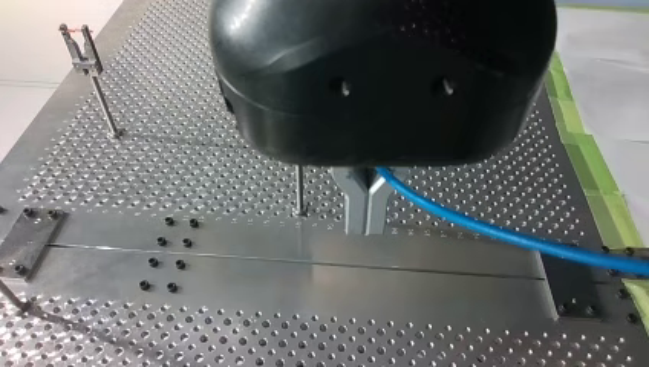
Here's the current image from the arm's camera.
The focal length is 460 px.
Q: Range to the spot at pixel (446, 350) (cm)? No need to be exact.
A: ~47 cm
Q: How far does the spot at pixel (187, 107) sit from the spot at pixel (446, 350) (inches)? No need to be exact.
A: ~20 in
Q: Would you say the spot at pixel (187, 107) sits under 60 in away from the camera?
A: yes
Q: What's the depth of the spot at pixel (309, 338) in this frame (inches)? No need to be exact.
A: ~19 in
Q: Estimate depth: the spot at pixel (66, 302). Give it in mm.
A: ~498 mm
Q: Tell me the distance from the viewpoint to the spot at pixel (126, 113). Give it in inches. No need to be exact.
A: ~28 in
